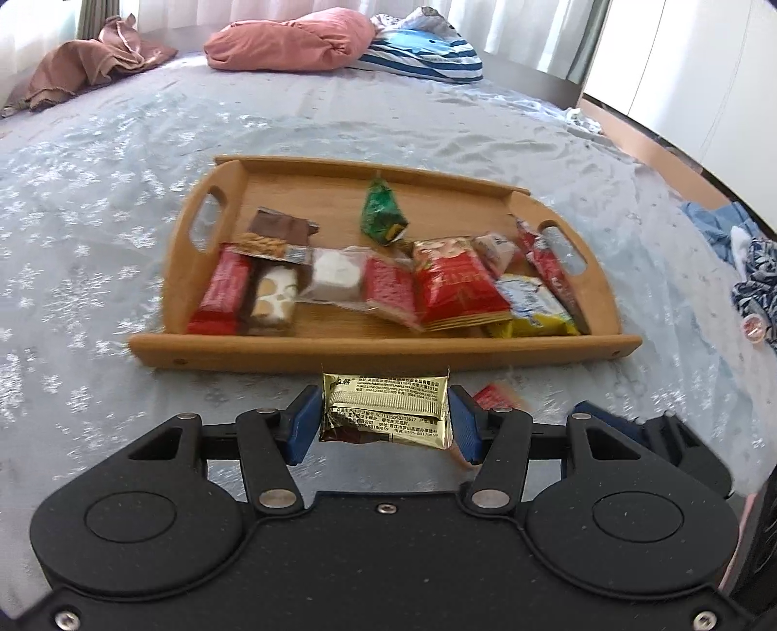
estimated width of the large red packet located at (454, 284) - 5.3 centimeters
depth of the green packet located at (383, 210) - 27.8 centimeters
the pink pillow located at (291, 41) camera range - 78.2 centimeters
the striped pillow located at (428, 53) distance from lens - 102.5 centimeters
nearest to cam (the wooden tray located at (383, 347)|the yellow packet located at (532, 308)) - the wooden tray
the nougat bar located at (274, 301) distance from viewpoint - 20.9 centimeters
